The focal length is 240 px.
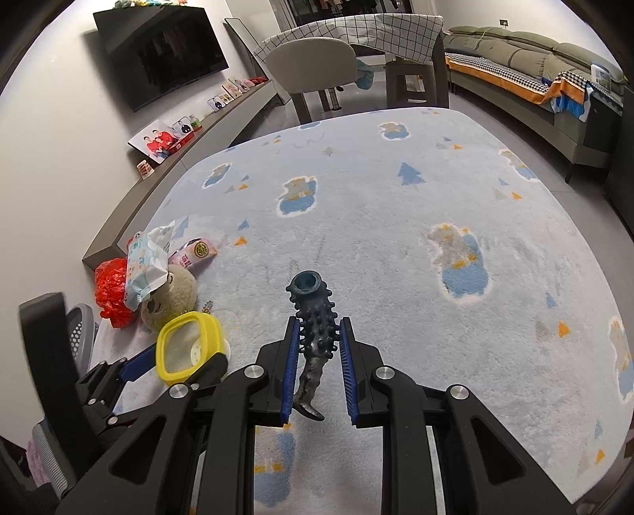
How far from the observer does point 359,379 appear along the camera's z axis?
0.077 meters

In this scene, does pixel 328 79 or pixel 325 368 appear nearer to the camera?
pixel 325 368

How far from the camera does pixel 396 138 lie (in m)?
0.352

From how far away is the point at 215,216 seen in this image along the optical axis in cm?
33.9

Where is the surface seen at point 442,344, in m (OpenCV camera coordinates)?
(0.091, 0.054, 0.157)

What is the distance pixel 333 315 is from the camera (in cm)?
11.9

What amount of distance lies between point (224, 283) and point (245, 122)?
1813mm

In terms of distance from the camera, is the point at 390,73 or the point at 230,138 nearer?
the point at 390,73

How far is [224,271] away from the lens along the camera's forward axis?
0.859ft

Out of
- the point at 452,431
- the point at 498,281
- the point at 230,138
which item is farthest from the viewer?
the point at 230,138

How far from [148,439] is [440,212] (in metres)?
0.282

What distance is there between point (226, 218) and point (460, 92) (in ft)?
9.153

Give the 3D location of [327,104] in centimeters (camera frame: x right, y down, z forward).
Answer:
(8.5, -150.0, 183.2)

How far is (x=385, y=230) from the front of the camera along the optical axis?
237 mm

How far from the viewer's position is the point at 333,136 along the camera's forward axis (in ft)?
1.337

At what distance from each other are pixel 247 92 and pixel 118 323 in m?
2.348

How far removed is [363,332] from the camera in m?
0.181

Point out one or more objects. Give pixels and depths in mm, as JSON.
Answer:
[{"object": "spiky dark toy", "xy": [315, 325], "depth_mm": 114}]
